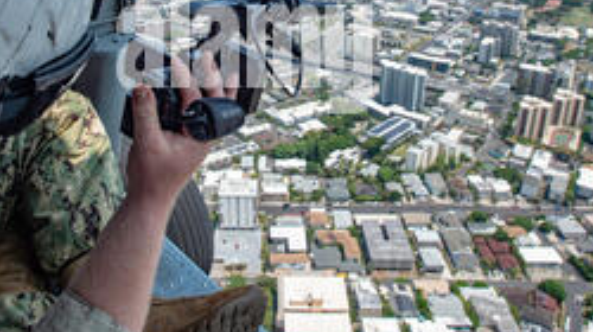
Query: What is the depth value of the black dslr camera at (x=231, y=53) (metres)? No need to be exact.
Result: 0.62
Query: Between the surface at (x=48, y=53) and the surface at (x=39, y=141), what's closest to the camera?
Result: surface at (x=48, y=53)
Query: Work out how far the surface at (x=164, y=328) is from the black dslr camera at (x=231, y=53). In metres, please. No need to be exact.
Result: 0.31
